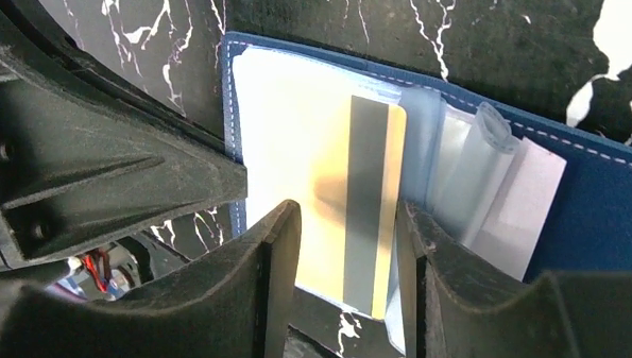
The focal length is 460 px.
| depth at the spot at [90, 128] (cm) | 16 |
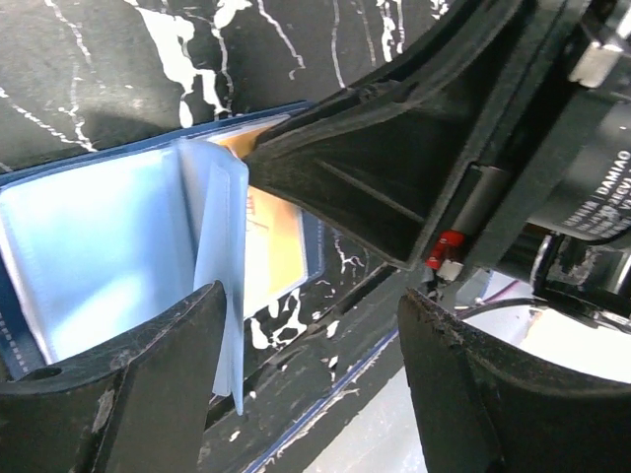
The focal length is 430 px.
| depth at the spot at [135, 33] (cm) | 15 |
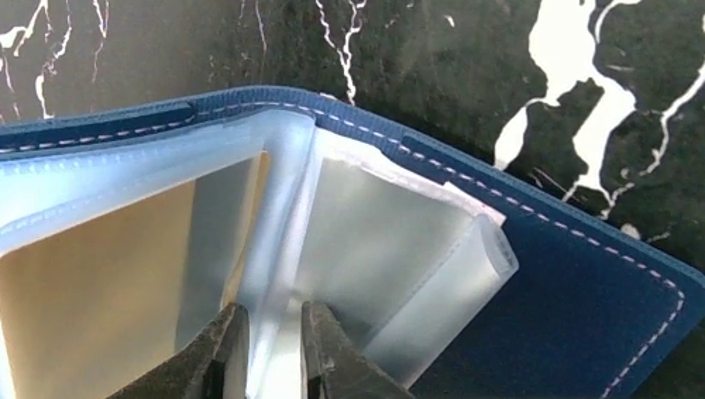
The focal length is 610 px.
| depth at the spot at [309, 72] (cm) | 14 |
